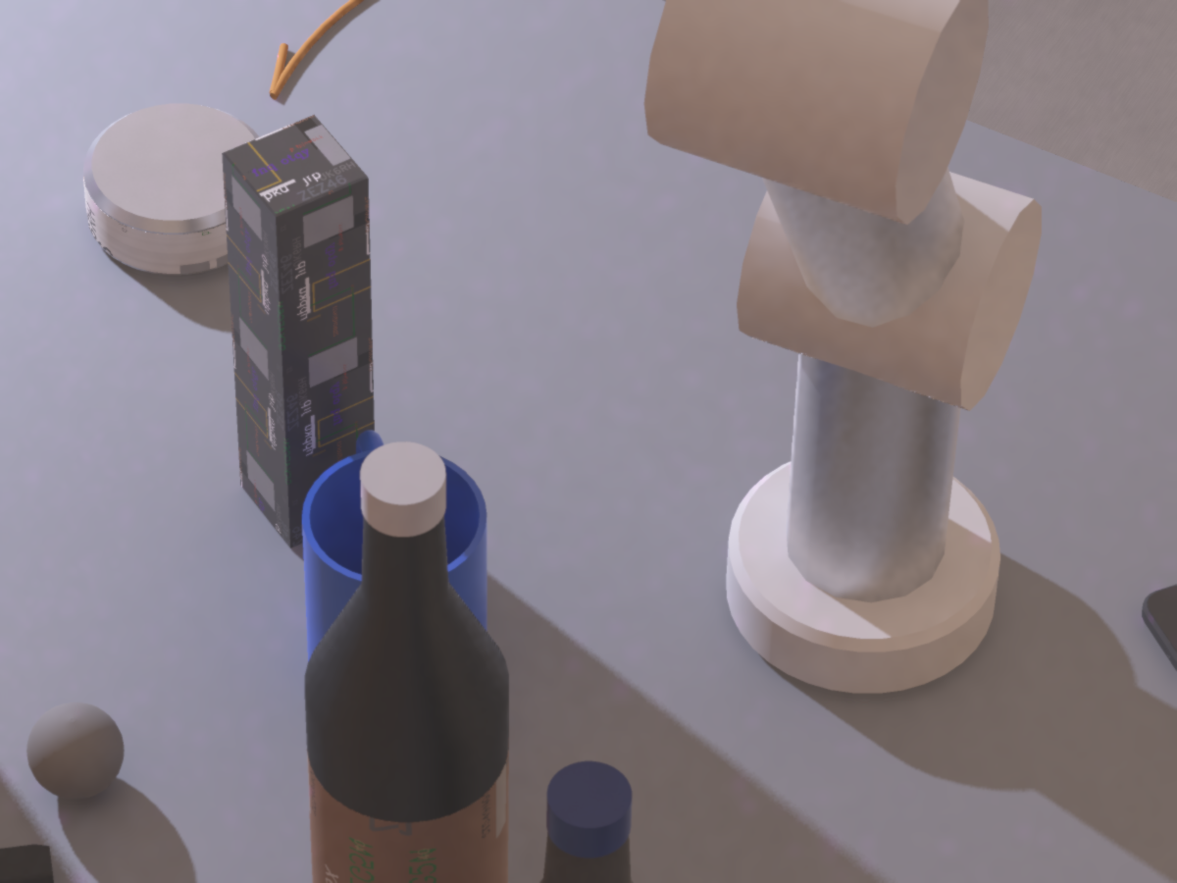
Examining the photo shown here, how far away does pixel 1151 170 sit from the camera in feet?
10.400

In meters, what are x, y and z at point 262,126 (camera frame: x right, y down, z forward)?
(-0.154, -0.148, 2.197)

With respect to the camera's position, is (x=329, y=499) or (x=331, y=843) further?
(x=329, y=499)

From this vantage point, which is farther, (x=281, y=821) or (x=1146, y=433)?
(x=1146, y=433)

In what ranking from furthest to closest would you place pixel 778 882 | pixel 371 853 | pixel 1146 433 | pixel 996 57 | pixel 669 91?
pixel 996 57
pixel 1146 433
pixel 778 882
pixel 371 853
pixel 669 91

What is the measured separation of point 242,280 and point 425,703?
0.987ft

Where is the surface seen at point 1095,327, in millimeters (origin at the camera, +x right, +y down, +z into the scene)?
(230, -52, 2118)

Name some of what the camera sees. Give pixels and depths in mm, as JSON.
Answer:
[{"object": "bottle", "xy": [407, 703], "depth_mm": 1693}, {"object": "can", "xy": [163, 187], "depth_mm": 2118}]

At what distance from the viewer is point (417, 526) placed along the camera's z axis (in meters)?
1.644

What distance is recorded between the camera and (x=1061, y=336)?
2.113m

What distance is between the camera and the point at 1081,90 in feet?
10.571

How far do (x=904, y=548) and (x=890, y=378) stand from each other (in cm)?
11.8

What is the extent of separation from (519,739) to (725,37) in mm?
432

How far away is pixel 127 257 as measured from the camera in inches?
83.61

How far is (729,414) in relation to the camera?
2.077 meters

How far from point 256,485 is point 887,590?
11.07 inches

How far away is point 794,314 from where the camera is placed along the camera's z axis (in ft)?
6.023

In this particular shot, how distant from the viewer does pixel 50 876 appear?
1.882m
